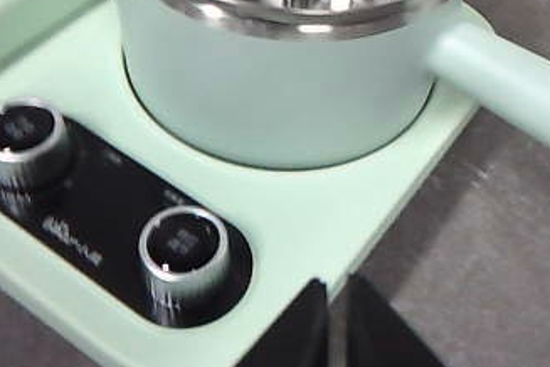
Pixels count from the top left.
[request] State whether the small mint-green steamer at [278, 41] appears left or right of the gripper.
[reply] left
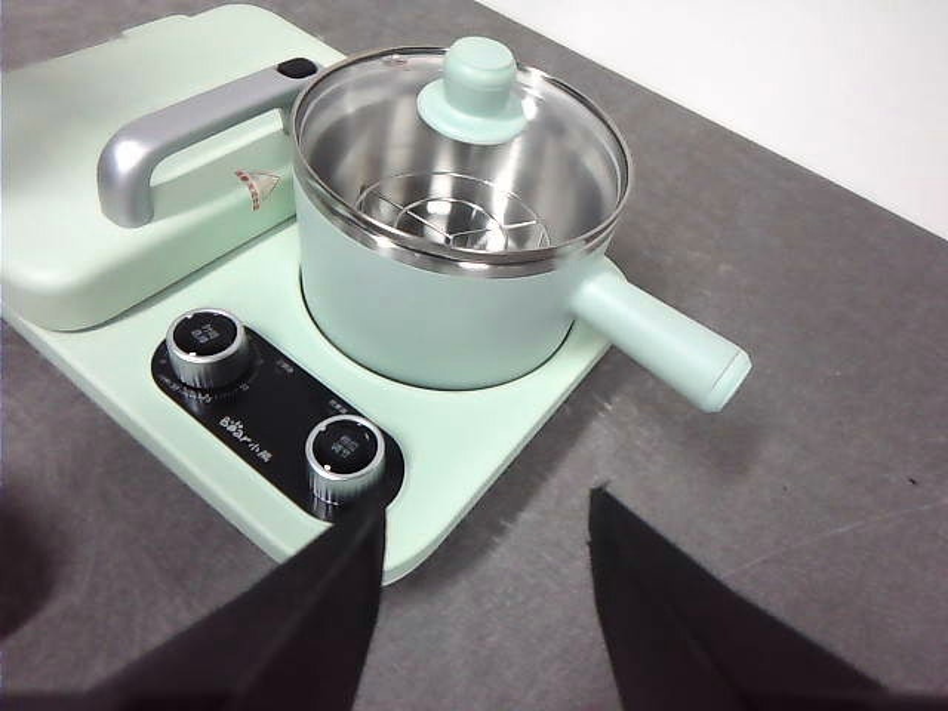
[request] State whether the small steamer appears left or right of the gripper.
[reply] left
